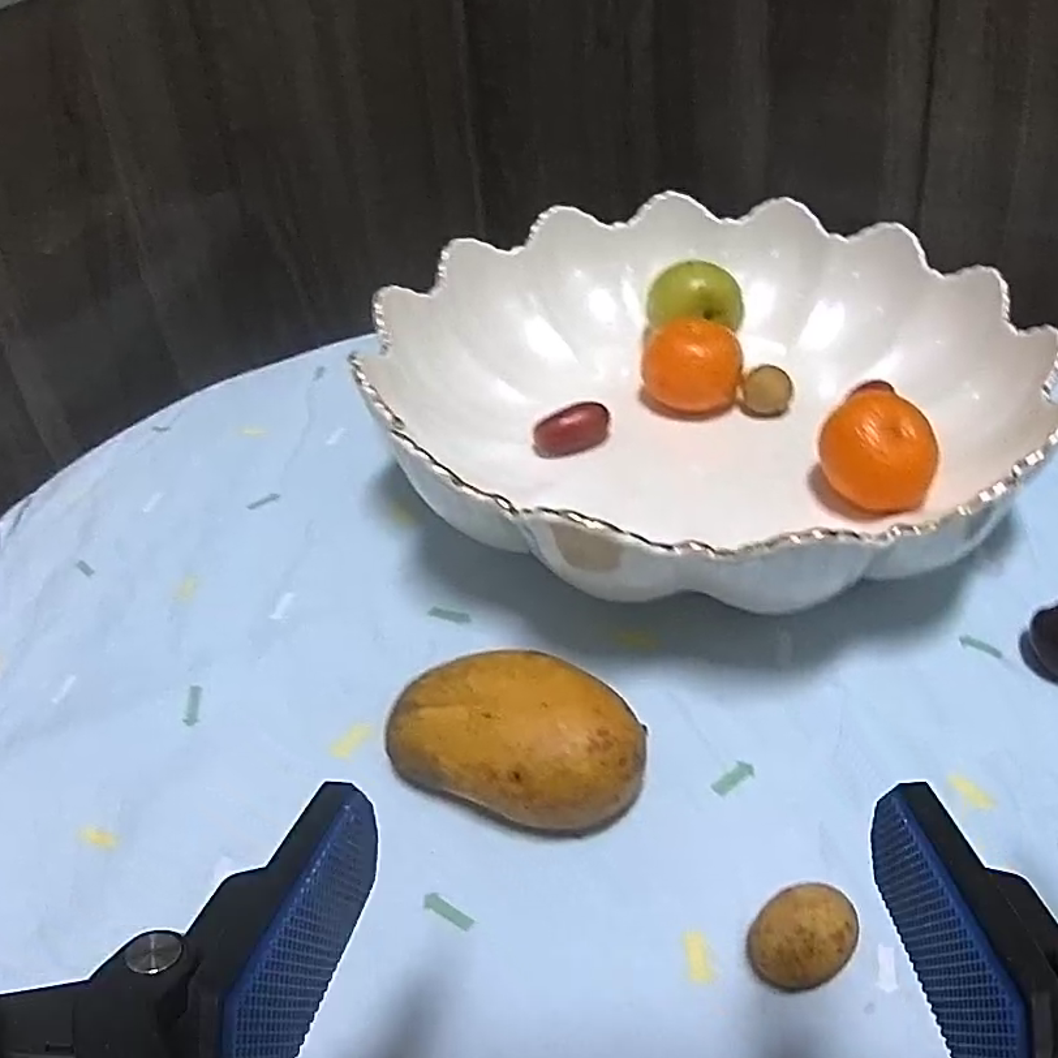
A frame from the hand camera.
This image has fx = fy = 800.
is the mango thinner than 1 inch across Answer: No.
